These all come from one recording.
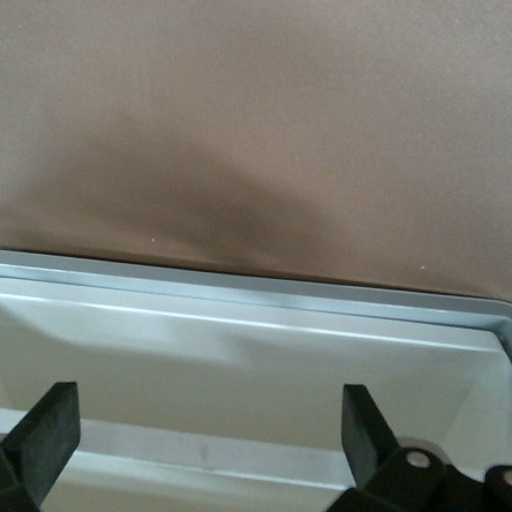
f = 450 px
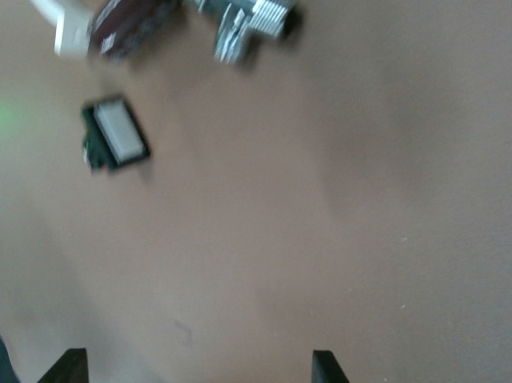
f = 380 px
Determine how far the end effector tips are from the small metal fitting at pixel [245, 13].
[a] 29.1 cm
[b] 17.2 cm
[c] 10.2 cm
[b] 17.2 cm
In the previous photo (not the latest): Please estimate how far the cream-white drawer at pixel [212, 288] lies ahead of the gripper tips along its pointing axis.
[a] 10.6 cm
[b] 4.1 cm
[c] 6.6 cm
[b] 4.1 cm
